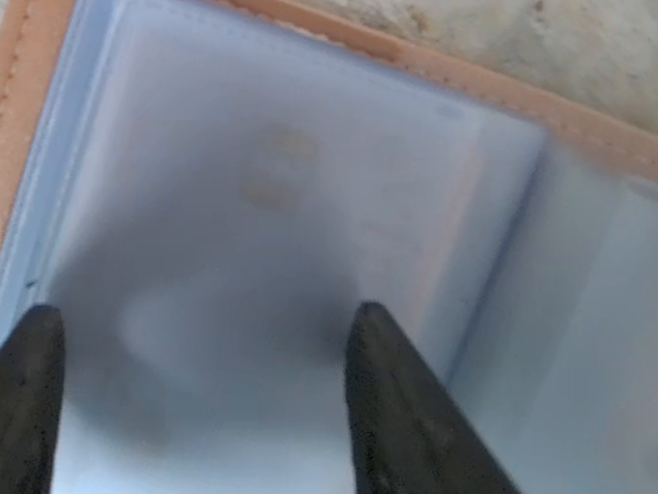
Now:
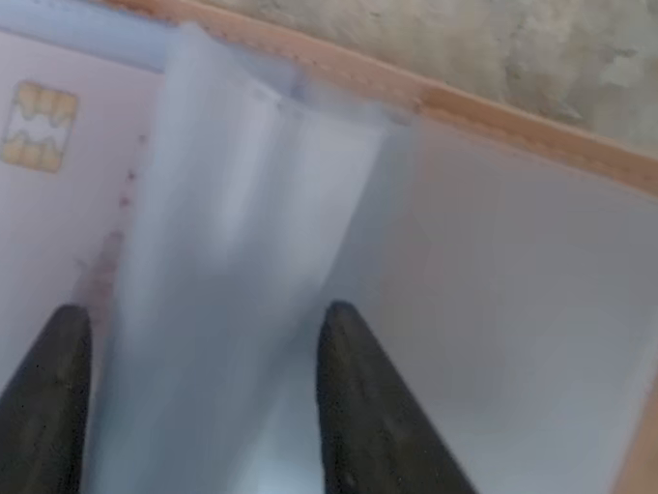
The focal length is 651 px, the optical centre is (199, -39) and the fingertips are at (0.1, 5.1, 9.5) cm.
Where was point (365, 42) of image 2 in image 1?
[617, 105]
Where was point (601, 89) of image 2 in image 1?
out of view
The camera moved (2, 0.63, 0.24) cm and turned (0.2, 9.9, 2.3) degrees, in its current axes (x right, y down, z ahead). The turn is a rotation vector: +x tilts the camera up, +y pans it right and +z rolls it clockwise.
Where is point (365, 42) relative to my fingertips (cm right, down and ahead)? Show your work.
In image 1: (617, 105)
Lens distortion: small
Without the rotation = (617, 105) rotated by (-0.2, -9.9, -2.3) degrees = (478, 81)
Disparity in x = 478 - 365 = 113 px
Pixels from centre = 478 - 199 = 279 px
Depth = (focal length · move right - pixels from centre · move ahead) / disparity = (651 · 2 - 279 · 0.24) / 113 = (1302 - 66.96) / 113 = 1235.04 / 113 = 10.9 cm
Right of the camera = (x - centre x) · depth / focal length = (365 - 199) · 10.9 / 651 = 2.8 cm
Down from the camera = (y - centre y) · depth / focal length = (42 - (-39)) · 10.9 / 651 = 1.4 cm
Offset = (right, down, depth) - fingertips = (2.8, 1.4, 10.9) - (0.1, 5.1, 9.5) = (2.7, -3.7, 1.4) cm
Between the fingers? no
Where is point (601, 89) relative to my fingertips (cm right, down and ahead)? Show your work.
In image 1: out of view, so can't triangulate
Depth by eye ≈ 11.7 cm
Right of the camera ≈ 7.3 cm
Down from the camera ≈ 2.1 cm
Offset = (right, down, depth) - fingertips = (7.3, 2.1, 11.7) - (0.1, 5.1, 9.5) = (7.2, -3.0, 2.2) cm
Between the fingers? no
